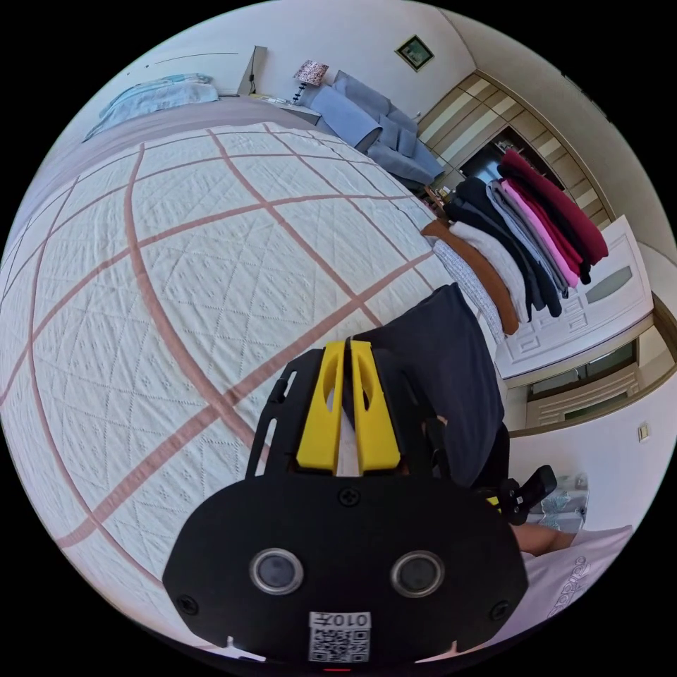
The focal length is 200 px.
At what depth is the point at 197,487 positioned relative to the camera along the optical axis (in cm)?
10.3

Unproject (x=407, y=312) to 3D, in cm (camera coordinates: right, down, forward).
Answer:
(9.4, -4.9, 27.6)

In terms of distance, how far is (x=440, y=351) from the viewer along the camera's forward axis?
27.2cm

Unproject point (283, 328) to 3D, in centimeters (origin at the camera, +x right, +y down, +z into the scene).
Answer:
(-5.7, -1.7, 18.9)

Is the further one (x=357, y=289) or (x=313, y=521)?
(x=357, y=289)

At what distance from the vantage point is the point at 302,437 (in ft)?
0.228

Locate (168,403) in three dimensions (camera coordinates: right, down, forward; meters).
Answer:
(-0.138, 0.045, 0.116)

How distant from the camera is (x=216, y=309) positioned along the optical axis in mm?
161

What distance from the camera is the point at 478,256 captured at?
39.2 cm

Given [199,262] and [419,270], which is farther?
[419,270]

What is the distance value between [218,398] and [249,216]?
233 millimetres

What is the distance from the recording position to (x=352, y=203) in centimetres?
35.0

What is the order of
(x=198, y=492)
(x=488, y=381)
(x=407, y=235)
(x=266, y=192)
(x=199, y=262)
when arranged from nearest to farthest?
(x=198, y=492)
(x=199, y=262)
(x=266, y=192)
(x=488, y=381)
(x=407, y=235)

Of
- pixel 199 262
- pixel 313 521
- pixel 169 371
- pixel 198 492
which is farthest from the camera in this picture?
pixel 199 262

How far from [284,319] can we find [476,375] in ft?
1.078

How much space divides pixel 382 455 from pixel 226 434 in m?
0.130

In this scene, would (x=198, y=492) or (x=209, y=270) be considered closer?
(x=198, y=492)

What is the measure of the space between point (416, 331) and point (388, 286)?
0.086m

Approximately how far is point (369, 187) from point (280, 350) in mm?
517

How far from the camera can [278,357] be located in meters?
0.177

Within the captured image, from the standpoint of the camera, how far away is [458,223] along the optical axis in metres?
0.380

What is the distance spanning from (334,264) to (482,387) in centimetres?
32.7

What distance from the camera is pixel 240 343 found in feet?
0.537
